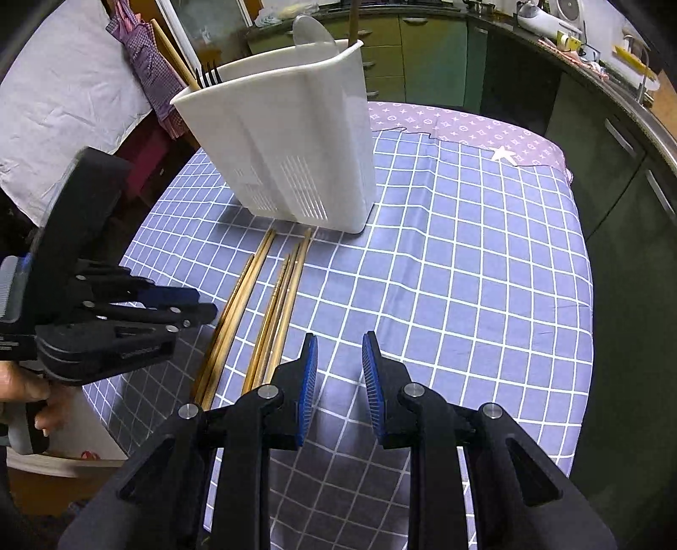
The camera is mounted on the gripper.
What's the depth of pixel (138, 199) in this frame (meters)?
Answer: 1.018 m
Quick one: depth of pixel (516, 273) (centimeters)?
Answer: 19.1 cm
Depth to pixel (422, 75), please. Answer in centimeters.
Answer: 117.6 cm
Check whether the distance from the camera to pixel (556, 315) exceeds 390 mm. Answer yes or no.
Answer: no
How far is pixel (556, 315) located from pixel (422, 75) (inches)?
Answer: 66.0 in
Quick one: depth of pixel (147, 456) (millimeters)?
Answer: 44 mm
